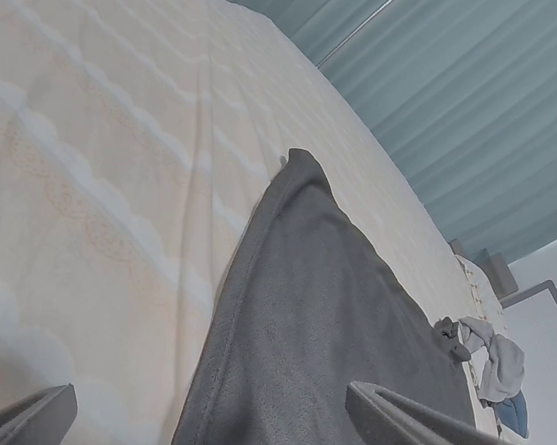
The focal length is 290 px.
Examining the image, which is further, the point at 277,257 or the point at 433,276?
the point at 433,276

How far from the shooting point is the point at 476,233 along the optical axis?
1.79m

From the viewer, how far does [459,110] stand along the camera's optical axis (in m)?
1.44

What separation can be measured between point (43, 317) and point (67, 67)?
0.569 feet

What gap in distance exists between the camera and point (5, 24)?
0.13 m

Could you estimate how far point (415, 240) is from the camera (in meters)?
0.72

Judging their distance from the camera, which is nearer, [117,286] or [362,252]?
[117,286]

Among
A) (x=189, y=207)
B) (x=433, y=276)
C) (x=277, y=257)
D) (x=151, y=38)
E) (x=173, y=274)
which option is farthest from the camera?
(x=433, y=276)

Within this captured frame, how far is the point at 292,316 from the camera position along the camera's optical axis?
0.19m

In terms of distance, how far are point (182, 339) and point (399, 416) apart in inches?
3.88

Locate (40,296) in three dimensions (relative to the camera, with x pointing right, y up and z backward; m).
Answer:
(-0.089, -0.028, -0.086)

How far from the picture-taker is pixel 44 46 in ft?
0.49

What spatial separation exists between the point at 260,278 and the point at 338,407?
103mm

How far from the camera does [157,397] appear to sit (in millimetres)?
104

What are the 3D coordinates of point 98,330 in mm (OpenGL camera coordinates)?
(-71, -44, -99)

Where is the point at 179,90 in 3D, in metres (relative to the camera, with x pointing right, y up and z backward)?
(-0.086, 0.124, -0.249)

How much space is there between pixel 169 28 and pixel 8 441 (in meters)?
0.42

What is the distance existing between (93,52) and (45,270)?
0.634 ft

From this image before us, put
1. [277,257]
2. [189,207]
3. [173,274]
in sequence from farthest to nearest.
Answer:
[277,257], [189,207], [173,274]

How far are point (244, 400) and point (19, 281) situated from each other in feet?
0.38

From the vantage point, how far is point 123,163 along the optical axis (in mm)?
155

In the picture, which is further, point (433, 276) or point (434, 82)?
point (434, 82)

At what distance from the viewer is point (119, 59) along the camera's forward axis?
0.21 metres
